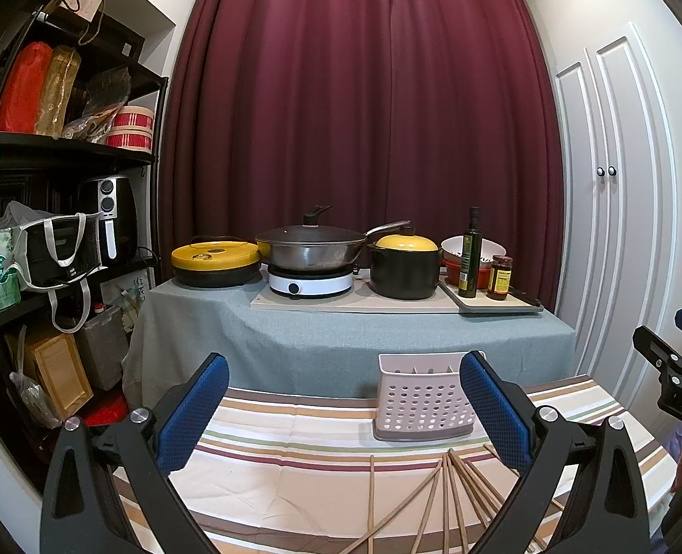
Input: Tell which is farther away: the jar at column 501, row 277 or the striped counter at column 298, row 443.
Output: The jar
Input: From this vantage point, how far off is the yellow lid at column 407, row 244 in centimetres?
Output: 76.5 cm
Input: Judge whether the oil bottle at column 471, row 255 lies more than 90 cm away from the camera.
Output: No
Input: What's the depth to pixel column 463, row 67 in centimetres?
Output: 89.6 cm
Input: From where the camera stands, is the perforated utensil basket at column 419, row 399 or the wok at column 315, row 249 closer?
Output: The perforated utensil basket
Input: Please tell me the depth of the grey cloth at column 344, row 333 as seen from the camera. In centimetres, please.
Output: 67.1 cm
